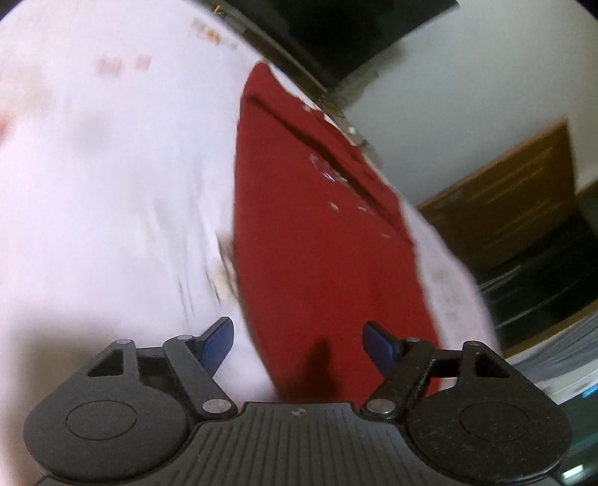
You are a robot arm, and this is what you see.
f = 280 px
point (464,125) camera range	124 cm
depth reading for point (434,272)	63 cm
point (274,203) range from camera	22 cm
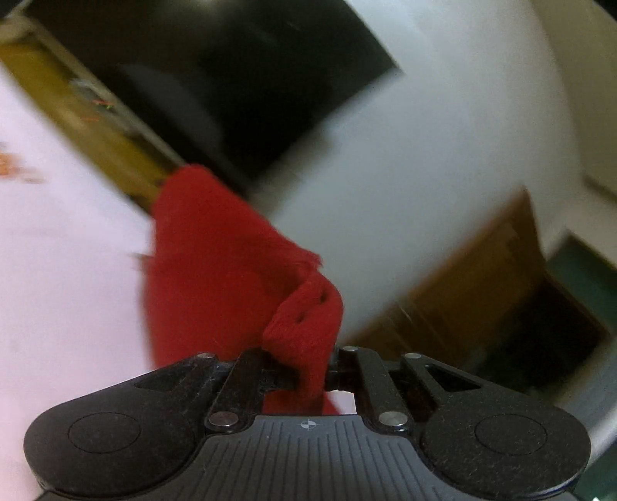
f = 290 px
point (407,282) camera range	153 cm
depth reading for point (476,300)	158 cm
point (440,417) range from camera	6 cm
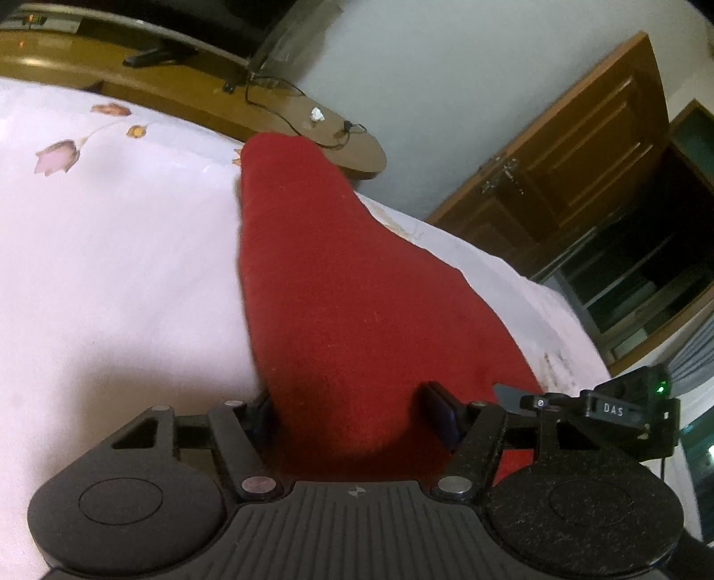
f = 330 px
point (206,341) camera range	14 cm
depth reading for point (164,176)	17 cm
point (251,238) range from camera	18 cm
